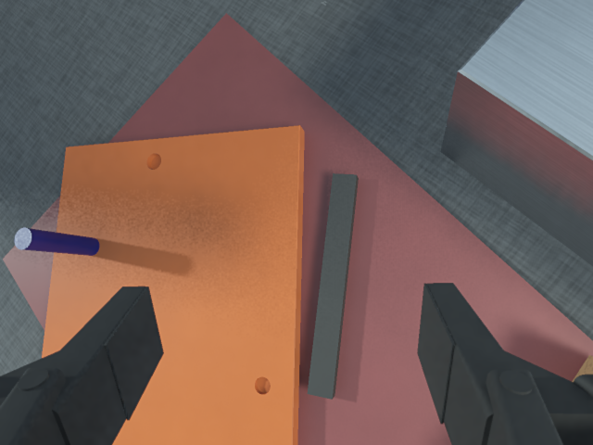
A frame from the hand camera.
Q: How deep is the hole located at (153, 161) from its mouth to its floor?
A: 0.4 cm
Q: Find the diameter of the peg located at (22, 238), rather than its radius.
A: 1.2 cm
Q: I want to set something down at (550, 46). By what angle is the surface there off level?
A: 0°
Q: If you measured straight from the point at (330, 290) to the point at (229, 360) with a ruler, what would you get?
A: 6.9 cm
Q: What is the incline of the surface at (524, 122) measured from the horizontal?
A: 90°
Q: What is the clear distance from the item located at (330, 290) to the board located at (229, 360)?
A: 0.7 cm
